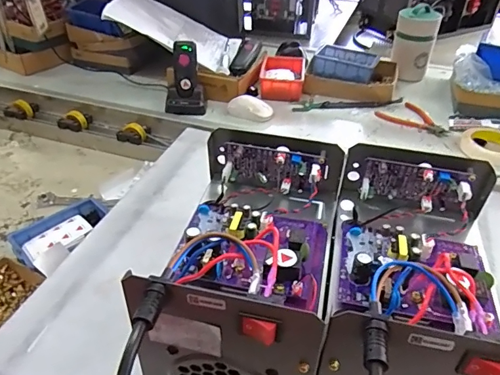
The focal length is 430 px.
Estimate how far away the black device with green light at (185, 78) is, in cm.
90.6
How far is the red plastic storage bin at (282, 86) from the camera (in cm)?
102.5
